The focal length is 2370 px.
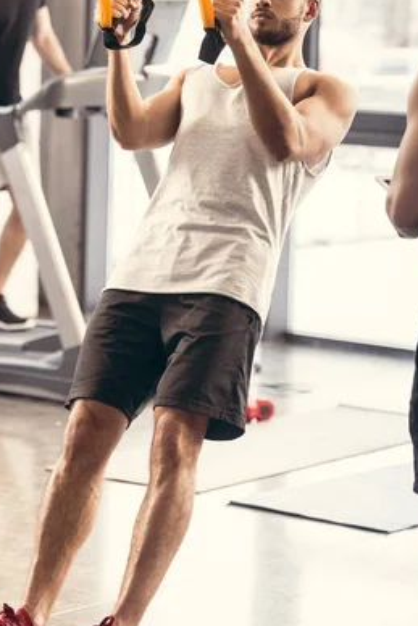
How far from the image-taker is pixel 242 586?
5480mm

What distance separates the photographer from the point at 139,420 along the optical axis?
27.0 feet

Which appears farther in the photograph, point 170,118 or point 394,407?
point 394,407

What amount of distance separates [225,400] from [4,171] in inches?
177

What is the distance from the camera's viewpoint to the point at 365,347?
10.1m

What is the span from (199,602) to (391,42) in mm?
4938

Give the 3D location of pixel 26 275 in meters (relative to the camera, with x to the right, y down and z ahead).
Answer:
(-0.81, -0.17, 10.48)

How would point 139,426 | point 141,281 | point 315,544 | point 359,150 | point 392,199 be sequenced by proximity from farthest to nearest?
point 359,150 > point 139,426 > point 315,544 > point 141,281 > point 392,199

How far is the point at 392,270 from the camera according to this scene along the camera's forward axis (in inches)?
405

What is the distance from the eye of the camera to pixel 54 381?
8.49 meters

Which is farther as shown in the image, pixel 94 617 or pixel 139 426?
pixel 139 426

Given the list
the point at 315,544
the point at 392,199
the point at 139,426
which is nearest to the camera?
the point at 392,199

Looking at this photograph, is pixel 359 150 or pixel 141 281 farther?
pixel 359 150

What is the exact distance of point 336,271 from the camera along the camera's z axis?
10.4 meters

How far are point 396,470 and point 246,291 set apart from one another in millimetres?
2667

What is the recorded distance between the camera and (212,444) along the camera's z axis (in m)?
7.63

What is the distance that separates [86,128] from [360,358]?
2041 millimetres

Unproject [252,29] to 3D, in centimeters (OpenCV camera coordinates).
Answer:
(9, -59, 490)

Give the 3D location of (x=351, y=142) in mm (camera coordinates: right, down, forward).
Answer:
(593, -711, 9900)

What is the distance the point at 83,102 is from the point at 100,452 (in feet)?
12.6

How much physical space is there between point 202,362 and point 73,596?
1039mm

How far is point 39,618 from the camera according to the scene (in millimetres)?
4465

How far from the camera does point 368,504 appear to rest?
6578mm
